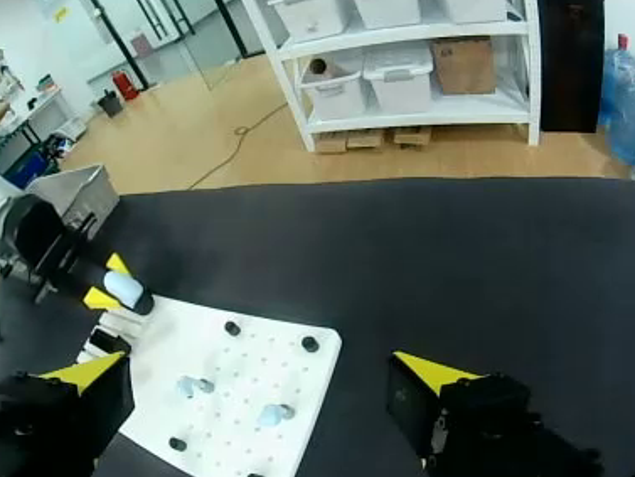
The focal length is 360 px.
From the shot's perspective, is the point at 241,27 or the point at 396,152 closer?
the point at 396,152

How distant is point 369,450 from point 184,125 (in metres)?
2.860

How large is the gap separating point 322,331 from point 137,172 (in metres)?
2.524

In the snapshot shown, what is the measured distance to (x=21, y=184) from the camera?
282.1 cm

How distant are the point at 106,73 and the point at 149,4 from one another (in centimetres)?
132.1

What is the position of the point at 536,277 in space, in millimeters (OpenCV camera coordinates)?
(195, 34, 271)

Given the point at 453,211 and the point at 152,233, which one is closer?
the point at 453,211

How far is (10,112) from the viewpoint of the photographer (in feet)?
9.313

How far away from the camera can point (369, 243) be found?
354 millimetres

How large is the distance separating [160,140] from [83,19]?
8.778 feet

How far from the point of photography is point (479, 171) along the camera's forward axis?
4.604ft

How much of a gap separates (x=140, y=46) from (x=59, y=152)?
1640 millimetres

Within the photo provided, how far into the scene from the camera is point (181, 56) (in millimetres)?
3553

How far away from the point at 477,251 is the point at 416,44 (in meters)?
1.502

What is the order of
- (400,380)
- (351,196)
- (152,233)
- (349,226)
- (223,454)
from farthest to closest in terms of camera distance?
1. (152,233)
2. (351,196)
3. (349,226)
4. (223,454)
5. (400,380)

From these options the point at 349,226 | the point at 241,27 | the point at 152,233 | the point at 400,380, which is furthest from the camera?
the point at 241,27

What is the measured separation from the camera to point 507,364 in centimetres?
23.5

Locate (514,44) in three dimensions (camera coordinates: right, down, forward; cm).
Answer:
(108.7, -101.0, 148.3)

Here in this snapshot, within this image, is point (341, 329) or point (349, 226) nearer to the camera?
point (341, 329)

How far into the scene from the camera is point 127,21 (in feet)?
10.539

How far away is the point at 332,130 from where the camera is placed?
171.0 centimetres

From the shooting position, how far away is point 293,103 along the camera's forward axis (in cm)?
164.5

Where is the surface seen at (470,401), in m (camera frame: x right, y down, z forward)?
(0.036, 0.037, 0.070)
